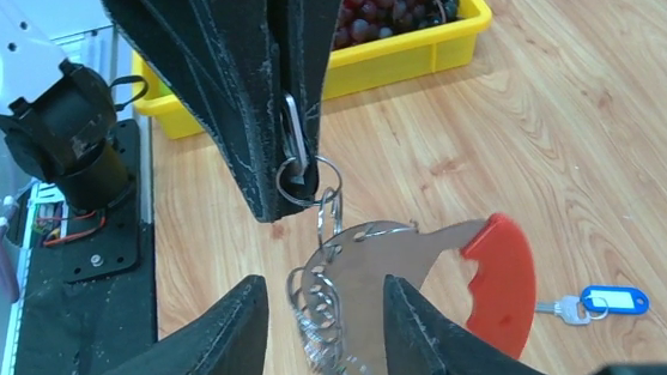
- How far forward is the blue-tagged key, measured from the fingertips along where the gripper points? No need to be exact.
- 5 inches
